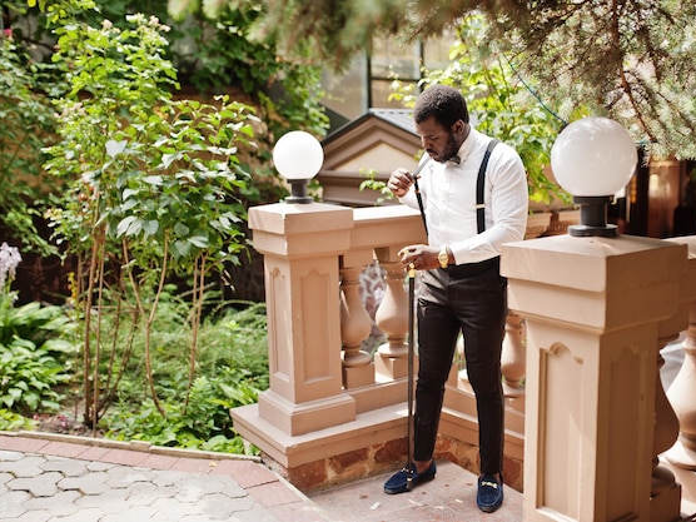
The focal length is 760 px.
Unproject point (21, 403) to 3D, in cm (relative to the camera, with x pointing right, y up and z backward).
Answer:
(-224, -98, -529)

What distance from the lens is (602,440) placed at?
241 centimetres

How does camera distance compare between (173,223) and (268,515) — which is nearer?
(268,515)

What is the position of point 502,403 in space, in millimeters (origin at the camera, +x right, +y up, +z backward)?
(734, -678, -3615)

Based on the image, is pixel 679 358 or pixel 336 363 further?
pixel 679 358

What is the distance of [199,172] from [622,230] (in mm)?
8985

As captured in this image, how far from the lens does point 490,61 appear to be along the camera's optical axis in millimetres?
3334

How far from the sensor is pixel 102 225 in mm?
5000

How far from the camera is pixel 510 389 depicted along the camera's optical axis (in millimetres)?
4014

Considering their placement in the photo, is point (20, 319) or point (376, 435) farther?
point (20, 319)

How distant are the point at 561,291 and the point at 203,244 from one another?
2484 mm

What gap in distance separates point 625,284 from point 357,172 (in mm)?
7406

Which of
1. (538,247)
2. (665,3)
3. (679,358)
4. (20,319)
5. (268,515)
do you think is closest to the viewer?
(538,247)

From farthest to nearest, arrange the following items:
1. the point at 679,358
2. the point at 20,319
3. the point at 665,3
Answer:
1. the point at 679,358
2. the point at 20,319
3. the point at 665,3

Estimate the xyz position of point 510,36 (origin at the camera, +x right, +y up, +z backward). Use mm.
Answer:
(596, 823, -2797)

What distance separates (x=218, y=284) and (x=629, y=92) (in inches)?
301

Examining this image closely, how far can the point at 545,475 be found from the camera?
102 inches

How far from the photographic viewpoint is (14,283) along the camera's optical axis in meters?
8.68

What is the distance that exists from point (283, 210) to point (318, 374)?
870 millimetres

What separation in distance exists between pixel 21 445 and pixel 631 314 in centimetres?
337

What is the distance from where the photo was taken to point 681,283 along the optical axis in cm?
261

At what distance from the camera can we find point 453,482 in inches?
154

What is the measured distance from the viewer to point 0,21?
8636mm
